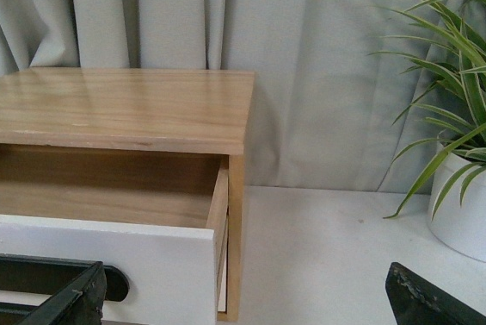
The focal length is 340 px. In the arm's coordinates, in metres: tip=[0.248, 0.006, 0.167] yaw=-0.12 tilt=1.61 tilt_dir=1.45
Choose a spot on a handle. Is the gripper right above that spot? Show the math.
Handle: at (14, 276)
Where the gripper would land: below the picture
Error right in the picture ≈ -0.126 m
Error up in the picture ≈ 0.073 m
Picture right, in the arm's axes = (cos(yaw), sin(yaw)) = (cos(-0.12), sin(-0.12)) = (0.993, -0.120)
Picture up, in the arm's axes = (-sin(yaw), cos(yaw)) = (0.120, 0.993)
Move = error right × picture right + error up × picture up = -0.126 × (0.993, -0.120) + 0.073 × (0.120, 0.993) = (-0.116, 0.088) m
Goal = tip + move = (0.248, 0.006) + (-0.116, 0.088) = (0.132, 0.094) m
Length of the move = √((-0.116)² + 0.088²) = 0.146 m
Lined up (within 0.02 m)? 0.146 ≥ 0.02, so no
